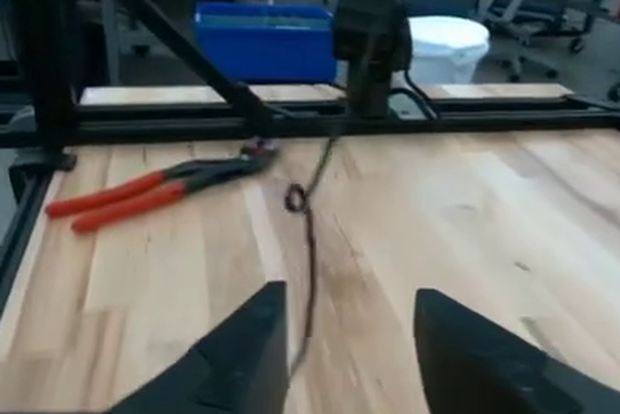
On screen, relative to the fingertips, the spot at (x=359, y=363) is lower.
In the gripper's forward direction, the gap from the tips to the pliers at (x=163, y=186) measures 38.8 centimeters.
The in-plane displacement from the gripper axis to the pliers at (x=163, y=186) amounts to 15.0 centimeters to the left and 9.2 centimeters down.
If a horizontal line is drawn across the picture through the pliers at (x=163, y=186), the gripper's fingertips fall below it.
